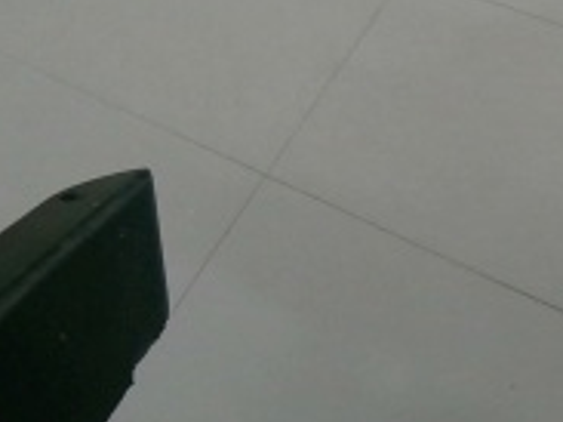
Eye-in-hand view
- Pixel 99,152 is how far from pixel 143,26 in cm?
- It's about 5.4 centimetres.
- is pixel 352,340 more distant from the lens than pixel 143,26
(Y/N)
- N
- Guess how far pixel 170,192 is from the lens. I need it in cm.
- Roughly 22.5 centimetres.
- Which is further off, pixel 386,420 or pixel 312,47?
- Probably pixel 312,47.
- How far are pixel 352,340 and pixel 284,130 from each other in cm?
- My estimate is 7.4 centimetres.
